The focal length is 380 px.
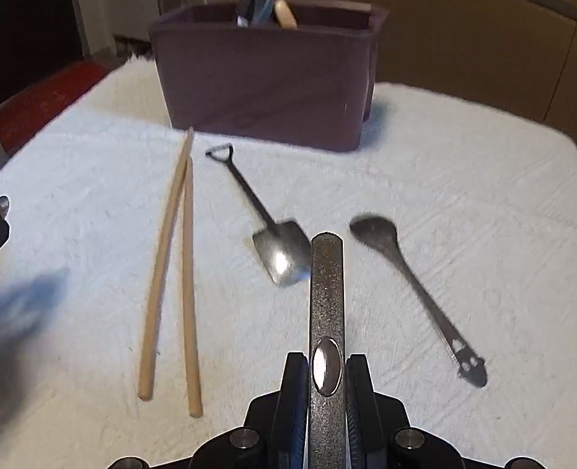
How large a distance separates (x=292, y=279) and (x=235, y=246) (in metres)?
0.045

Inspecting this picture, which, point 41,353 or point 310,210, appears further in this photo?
point 310,210

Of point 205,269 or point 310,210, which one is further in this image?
point 310,210

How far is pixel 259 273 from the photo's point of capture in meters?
0.228

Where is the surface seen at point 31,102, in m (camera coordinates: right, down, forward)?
(-1.442, -0.756, 1.682)

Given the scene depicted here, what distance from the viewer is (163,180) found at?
11.48 inches

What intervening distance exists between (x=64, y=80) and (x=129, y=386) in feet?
7.352

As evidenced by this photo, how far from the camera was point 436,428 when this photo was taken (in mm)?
158

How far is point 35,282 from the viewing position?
22.9 cm

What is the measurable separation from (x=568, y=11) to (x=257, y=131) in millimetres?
584

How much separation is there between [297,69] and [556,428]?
11.22 inches

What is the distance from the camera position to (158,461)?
0.500 ft

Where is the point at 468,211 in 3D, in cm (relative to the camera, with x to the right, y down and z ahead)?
(12.9, -1.8, 25.5)

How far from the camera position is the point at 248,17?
0.954ft

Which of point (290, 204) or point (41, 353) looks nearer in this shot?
point (41, 353)

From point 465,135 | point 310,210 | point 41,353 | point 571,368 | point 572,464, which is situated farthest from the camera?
point 465,135

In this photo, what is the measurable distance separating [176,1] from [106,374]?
3.577ft

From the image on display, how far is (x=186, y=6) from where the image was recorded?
0.308 metres

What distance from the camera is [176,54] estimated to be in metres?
0.280

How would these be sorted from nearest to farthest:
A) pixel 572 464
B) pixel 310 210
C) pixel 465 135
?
1. pixel 572 464
2. pixel 310 210
3. pixel 465 135

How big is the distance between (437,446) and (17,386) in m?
0.230

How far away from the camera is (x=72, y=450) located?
15.4 cm

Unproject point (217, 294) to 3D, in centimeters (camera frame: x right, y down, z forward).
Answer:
(-4.2, 3.4, 21.8)
